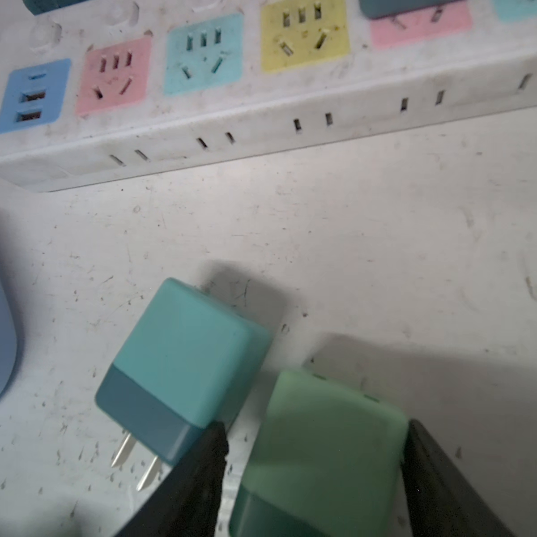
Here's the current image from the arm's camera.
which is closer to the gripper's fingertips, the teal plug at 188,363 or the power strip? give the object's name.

The teal plug.

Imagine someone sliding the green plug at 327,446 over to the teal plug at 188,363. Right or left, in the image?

Left.

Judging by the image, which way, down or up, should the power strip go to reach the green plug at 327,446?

Down.

